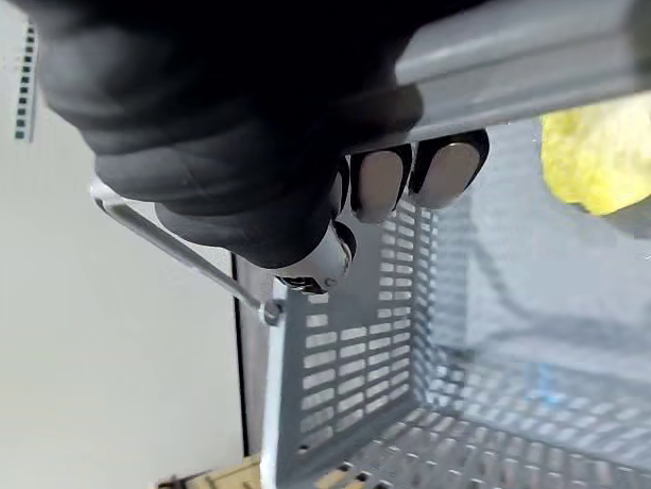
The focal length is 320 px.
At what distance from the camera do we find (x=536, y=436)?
0.253 meters

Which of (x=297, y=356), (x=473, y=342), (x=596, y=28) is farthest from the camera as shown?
(x=473, y=342)

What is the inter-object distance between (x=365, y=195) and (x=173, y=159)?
0.185 feet

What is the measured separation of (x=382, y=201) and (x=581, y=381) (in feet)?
0.860

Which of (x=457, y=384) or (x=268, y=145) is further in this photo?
(x=457, y=384)

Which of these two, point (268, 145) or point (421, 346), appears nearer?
point (268, 145)

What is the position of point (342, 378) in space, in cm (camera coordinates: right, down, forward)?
(1.3, 10.4, 24.5)

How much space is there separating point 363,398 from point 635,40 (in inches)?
10.54

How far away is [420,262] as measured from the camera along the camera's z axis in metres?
0.312

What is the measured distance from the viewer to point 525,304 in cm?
27.6

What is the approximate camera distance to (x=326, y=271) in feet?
0.333

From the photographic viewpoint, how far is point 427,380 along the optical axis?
31.6 cm

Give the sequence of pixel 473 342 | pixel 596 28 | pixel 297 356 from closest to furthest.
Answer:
pixel 596 28
pixel 297 356
pixel 473 342

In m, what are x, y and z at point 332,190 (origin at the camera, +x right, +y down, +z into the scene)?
(0.002, -0.013, 0.078)

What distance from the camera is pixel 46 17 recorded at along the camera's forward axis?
3.8 centimetres

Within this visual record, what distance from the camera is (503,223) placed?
0.283 m

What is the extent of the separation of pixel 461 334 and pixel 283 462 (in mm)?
196

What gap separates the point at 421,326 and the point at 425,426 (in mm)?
89

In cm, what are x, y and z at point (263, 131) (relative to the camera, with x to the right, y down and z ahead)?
(-1.0, -1.9, 5.4)

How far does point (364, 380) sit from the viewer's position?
26.5 cm

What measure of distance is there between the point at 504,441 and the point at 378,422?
3.93 inches

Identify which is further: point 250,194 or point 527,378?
point 527,378

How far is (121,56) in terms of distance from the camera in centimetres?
4.1
